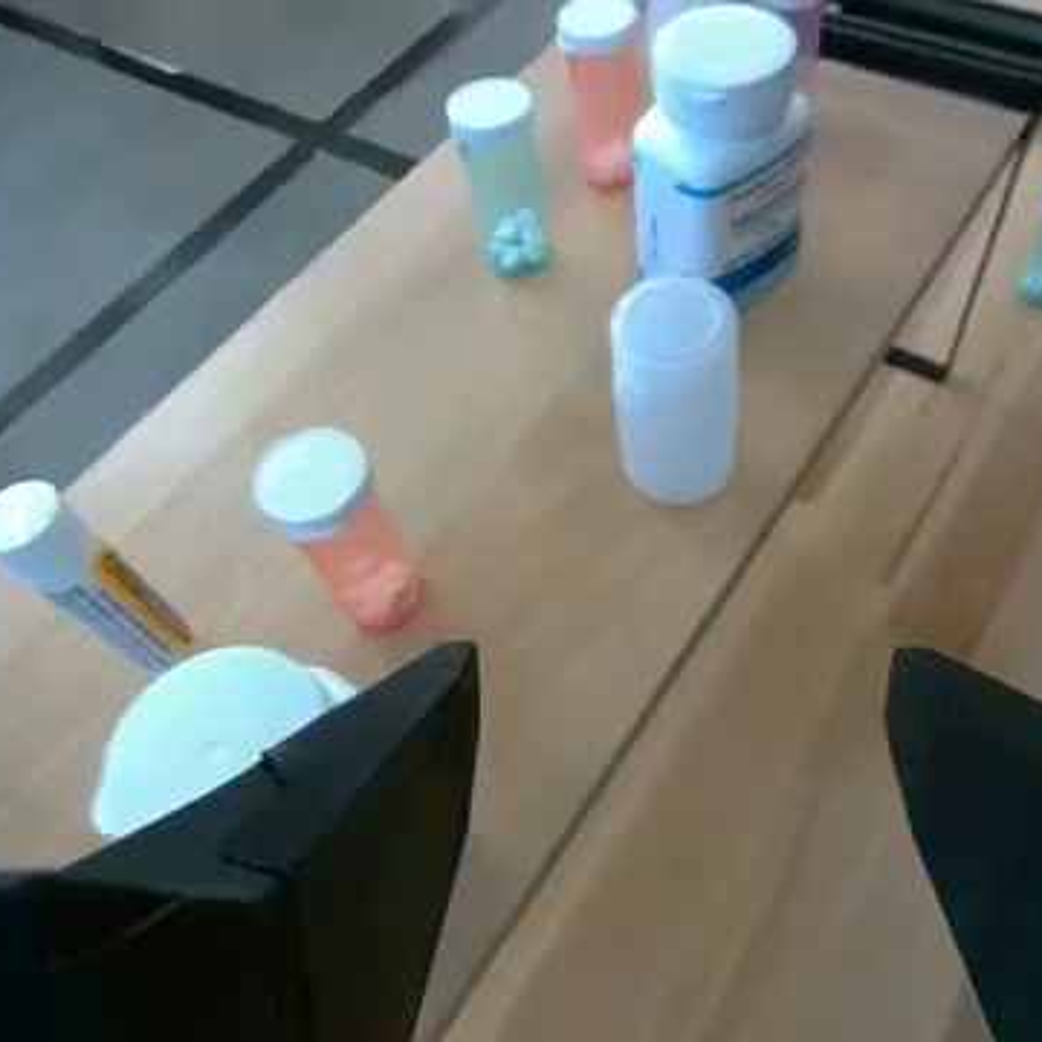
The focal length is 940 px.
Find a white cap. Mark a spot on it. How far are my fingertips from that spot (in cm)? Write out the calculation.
Where the fingertips would meet: at (703, 692), depth: about 11.0 cm
White cap: at (311, 473), depth: about 21.5 cm
Ahead = object depth - fingertip depth = 21.5 - 11.0 = 10.5 cm
Right of the fingertips: about -8.0 cm
Down from the fingertips: about -3.2 cm
Total distance = sqrt(ahead^2 + right^2 + down^2) = sqrt(10.5^2 + (-8.0)^2 + (-3.2)^2) = 13.6 cm
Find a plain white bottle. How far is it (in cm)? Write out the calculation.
Position in the image: (675, 392)
Edges: (612, 390), (739, 390)
Apparent size = 739 - 612 = 127 px
Real size: about 3.3 cm
Distance from the camera = focal length * real size / apparent size = 940 * 3.3 / 127 = 24.4 cm
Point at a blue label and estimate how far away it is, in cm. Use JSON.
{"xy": [759, 230], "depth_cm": 28.9}
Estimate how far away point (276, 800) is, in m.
0.067
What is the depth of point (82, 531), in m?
0.212
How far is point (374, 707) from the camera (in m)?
0.086
